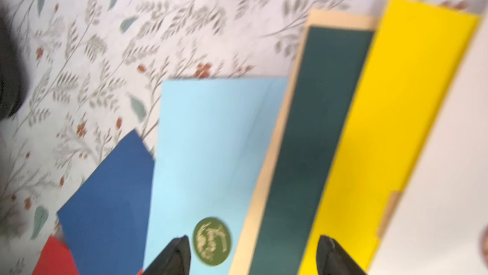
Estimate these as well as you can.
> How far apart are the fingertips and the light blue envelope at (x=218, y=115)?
9.7 centimetres
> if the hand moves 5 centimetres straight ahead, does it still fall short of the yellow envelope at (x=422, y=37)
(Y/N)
Y
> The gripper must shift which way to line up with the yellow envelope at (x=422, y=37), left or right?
right
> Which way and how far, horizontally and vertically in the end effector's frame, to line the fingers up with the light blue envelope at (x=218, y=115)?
left: 2.8 centimetres, up: 2.4 centimetres
